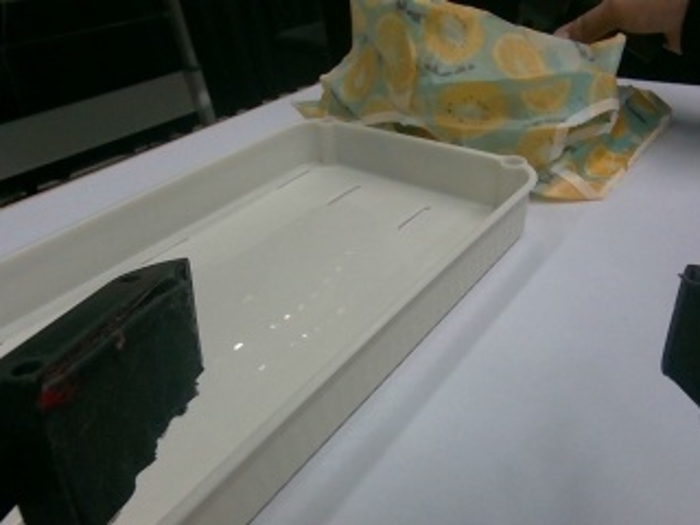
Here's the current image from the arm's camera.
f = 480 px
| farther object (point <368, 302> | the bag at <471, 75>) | the bag at <471, 75> |
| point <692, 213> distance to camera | 29 cm |
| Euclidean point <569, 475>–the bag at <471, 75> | 24 cm |
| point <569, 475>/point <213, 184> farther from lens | point <213, 184> |
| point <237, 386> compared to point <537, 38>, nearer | point <237, 386> |
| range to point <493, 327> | 23 cm |
